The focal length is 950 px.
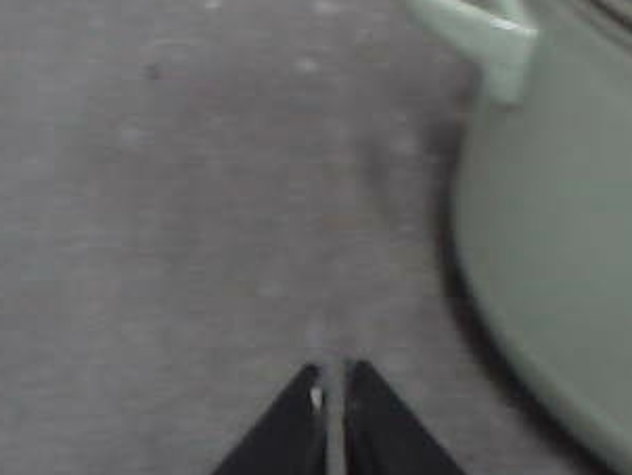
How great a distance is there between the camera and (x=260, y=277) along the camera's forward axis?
356 mm

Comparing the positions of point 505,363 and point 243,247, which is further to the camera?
point 243,247

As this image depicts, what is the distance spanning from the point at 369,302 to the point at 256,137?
117 millimetres

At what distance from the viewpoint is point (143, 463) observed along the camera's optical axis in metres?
0.288

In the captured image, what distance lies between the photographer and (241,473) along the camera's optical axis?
0.100 meters

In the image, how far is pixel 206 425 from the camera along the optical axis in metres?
0.300

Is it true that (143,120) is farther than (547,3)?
Yes

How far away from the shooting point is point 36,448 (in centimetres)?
28.9

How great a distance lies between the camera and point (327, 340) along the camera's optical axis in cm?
33.2

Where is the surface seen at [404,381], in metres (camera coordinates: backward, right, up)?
(-0.318, 0.030, -0.048)

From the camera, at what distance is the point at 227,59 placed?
0.486 m

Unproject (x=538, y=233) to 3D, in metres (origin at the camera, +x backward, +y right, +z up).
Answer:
(-0.264, 0.062, 0.001)

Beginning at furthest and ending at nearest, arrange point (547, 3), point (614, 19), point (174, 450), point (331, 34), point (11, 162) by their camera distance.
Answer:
point (331, 34) → point (11, 162) → point (174, 450) → point (547, 3) → point (614, 19)

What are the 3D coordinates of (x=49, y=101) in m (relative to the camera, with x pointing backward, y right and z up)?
(-0.441, -0.123, 0.063)

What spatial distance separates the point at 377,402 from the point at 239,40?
1.347 feet

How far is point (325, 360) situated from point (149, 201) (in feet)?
0.358

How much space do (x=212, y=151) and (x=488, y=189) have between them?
0.162 metres

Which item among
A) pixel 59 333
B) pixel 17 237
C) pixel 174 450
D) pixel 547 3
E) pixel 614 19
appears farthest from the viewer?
pixel 17 237

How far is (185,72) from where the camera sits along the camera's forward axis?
47.3cm

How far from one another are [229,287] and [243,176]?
0.071m

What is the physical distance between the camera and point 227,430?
0.299m

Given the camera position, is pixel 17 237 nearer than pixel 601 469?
No
